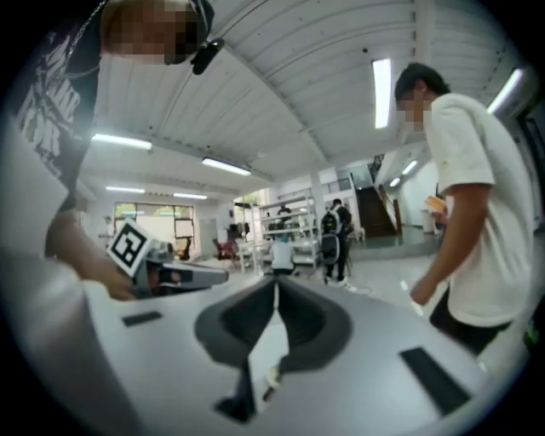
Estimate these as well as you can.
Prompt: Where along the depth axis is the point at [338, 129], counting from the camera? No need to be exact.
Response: 2.2m.

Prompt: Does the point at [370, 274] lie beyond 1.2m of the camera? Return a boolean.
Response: True

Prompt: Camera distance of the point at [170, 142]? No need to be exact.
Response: 1.8m.

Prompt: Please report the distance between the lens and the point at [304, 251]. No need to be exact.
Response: 4.1m.

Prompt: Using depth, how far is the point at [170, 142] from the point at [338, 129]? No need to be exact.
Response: 3.3m.

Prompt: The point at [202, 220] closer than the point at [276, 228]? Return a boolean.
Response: False

